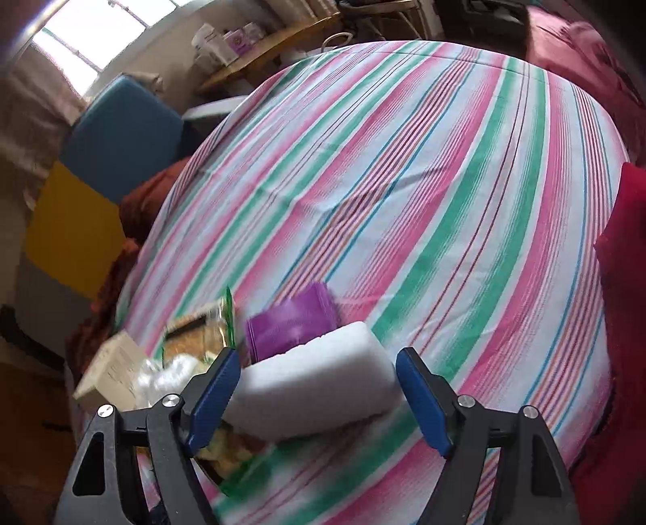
Quick one: depth of the spot at pixel (351, 476)?

10.9cm

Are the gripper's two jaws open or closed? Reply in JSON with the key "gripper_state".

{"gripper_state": "open"}

Which one is more in the foreground, the white foam block located at (315, 388) or the spot at pixel (162, 302)?

the white foam block located at (315, 388)

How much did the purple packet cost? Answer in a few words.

Can't tell from the photo

Which is the closer of the two, the spot at pixel (329, 70) or the spot at pixel (350, 356)?

the spot at pixel (350, 356)

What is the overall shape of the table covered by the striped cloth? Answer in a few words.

Round or oval

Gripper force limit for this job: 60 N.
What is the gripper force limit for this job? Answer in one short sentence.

The gripper force limit is 60 N.

